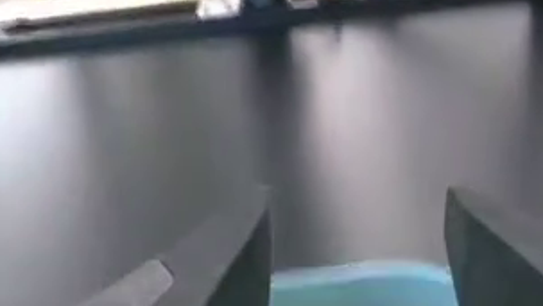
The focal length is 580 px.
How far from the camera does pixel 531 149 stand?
45.8 cm

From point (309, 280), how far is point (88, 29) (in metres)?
0.592

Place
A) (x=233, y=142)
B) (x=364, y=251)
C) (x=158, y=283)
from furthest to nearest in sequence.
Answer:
(x=233, y=142), (x=364, y=251), (x=158, y=283)

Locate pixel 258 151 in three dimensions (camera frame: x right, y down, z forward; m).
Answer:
(-0.010, -0.002, 0.496)

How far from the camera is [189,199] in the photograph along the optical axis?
45.6cm

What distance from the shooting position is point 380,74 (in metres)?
0.580

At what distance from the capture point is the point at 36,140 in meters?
0.555

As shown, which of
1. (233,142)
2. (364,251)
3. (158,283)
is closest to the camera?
(158,283)

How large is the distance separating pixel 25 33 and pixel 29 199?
0.356 m

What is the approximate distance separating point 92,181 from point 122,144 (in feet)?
0.177

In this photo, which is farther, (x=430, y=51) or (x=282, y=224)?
(x=430, y=51)

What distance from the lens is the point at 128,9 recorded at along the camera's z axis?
0.764 m

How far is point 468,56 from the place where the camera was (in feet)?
1.927

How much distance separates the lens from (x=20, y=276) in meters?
0.412

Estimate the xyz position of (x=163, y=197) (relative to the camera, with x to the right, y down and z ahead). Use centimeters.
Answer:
(-8.3, 3.4, 46.2)

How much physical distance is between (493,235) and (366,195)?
352 mm

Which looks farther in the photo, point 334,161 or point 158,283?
point 334,161

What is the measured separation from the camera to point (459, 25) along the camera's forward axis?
2.122 feet

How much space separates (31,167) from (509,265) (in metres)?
0.502

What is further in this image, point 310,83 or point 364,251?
point 310,83

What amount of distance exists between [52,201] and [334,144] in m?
0.232

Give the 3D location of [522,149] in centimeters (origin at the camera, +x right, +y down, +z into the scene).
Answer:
(20.4, -0.3, 46.0)

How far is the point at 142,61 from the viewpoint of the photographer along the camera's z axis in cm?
66.5
